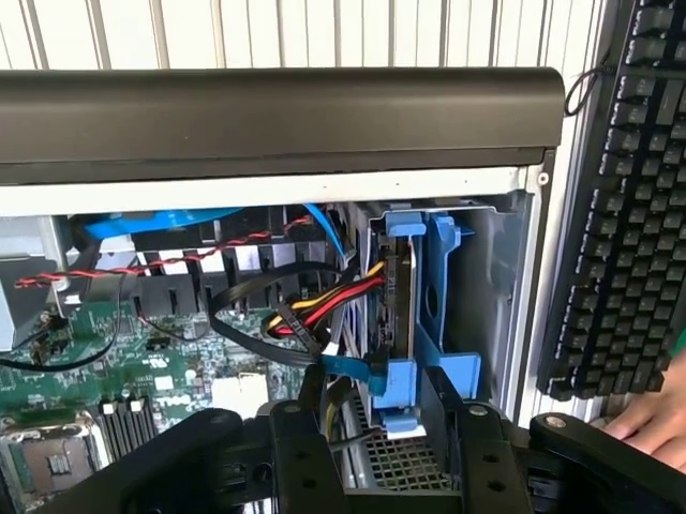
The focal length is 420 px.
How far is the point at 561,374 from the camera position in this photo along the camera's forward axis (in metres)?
0.402

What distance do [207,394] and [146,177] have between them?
25.4 centimetres

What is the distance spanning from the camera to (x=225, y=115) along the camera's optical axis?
151mm

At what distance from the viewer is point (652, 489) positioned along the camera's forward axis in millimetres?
77

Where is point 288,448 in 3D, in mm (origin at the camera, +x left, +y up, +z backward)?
(11, -39, -87)

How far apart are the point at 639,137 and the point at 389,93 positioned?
0.873 feet

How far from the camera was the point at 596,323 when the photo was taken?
37.6 centimetres

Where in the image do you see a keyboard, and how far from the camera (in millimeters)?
(627, 214), 344 millimeters

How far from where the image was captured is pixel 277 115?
0.153 m

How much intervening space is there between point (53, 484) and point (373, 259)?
1.207 feet

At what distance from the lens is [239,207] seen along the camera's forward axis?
0.580ft

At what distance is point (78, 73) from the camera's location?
0.485 feet

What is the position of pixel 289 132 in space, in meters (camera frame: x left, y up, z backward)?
(0.019, 0.048, -0.155)

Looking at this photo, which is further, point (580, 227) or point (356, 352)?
point (580, 227)

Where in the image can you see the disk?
[406, 311]

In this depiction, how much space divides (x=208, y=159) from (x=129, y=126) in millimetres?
29

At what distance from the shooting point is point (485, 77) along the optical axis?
6.45 inches

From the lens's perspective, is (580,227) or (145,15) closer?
(145,15)

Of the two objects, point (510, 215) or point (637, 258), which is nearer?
point (510, 215)
